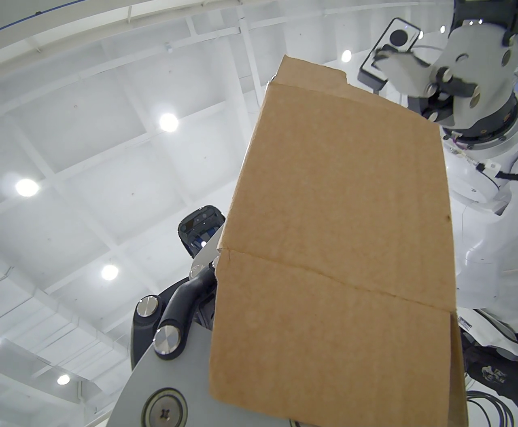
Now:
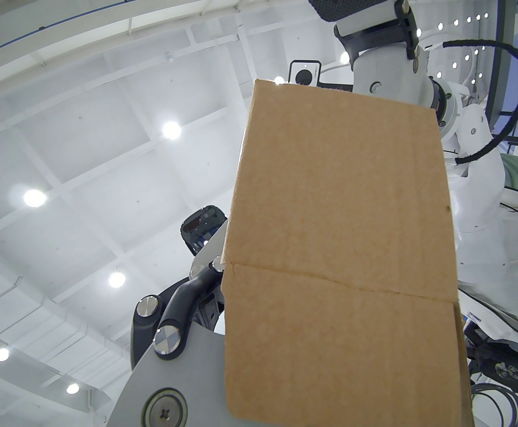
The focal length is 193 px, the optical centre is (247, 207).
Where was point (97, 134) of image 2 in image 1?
[92, 124]
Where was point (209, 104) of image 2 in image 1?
[208, 98]
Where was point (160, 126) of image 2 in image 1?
[157, 118]
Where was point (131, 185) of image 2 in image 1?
[126, 177]
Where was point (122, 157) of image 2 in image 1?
[117, 149]
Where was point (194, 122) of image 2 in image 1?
[192, 115]
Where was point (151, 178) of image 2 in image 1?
[147, 171]
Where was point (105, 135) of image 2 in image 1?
[101, 125]
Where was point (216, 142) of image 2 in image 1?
[214, 136]
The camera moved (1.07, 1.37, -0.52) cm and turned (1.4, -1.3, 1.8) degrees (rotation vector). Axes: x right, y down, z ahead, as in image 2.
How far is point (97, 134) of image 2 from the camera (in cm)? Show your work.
Same point in image 1: (92, 124)
Lens distortion: small
Without the rotation = (92, 124) rotated by (-1.4, 1.3, -1.8) degrees = (98, 136)
Shift in y = 136 - 134 = 2 px, too small to triangulate
Estimated depth ≈ 312.7 cm
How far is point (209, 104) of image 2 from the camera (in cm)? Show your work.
Same point in image 1: (208, 98)
Lens distortion: small
Without the rotation = (208, 98) rotated by (-1.4, 1.3, -1.8) degrees = (210, 106)
Shift in y = 106 - 104 = 2 px, too small to triangulate
Estimated depth ≈ 359.6 cm
